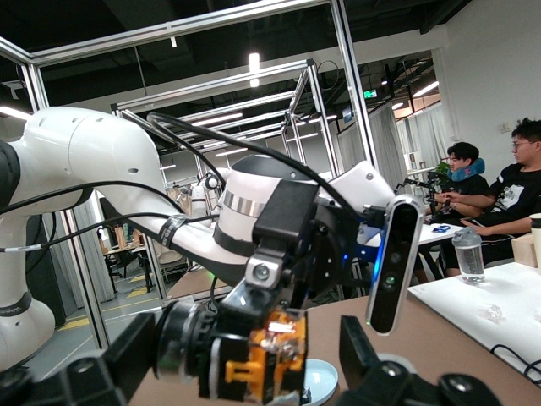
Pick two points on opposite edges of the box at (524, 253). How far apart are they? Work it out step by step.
True size ≈ 10.1 cm
Edges: (521, 236), (526, 265)
Size in the image = √((526 − 521)² + (265 − 236)²) = 29 px
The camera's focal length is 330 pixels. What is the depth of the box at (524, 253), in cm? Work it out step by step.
Distance from the camera = focal length × true size ÷ size in the image = 330 × 10.1 ÷ 29 = 114.9 cm
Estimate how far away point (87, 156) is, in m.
0.39
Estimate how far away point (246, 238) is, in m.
0.32
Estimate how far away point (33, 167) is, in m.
0.40
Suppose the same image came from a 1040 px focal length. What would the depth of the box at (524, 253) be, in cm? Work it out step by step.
Distance from the camera = focal length × true size ÷ size in the image = 1040 × 10.1 ÷ 29 = 362.2 cm
